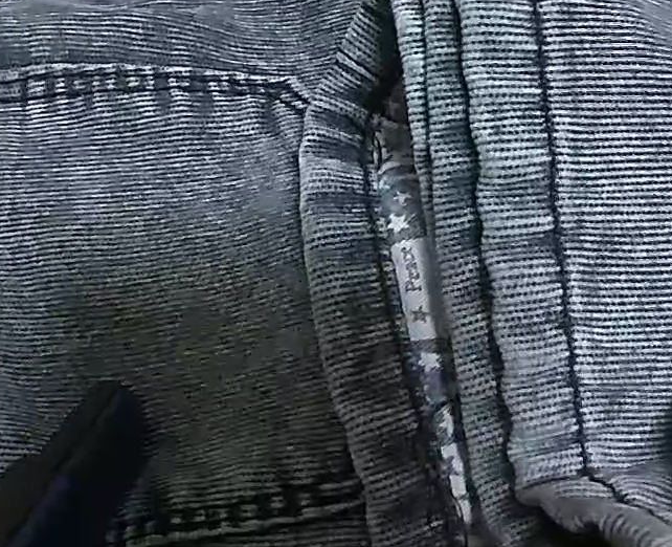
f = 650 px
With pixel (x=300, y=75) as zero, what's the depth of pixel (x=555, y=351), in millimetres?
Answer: -49
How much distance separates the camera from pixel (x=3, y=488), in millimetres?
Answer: 81
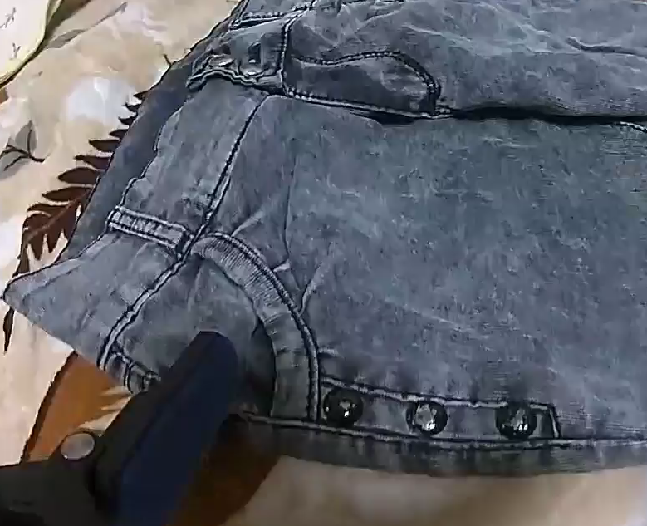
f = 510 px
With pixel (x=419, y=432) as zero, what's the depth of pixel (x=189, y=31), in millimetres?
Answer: 209
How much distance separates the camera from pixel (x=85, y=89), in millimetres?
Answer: 313
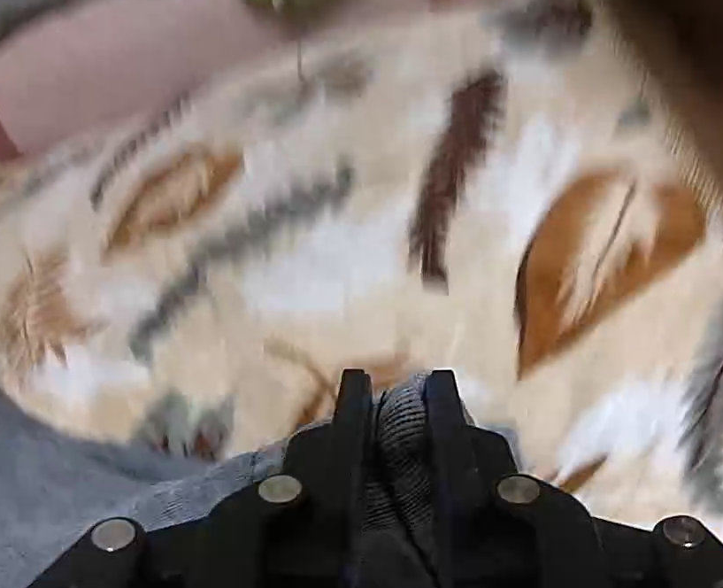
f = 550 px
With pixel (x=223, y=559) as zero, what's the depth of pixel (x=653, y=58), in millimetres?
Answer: 360
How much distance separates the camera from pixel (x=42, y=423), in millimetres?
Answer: 372
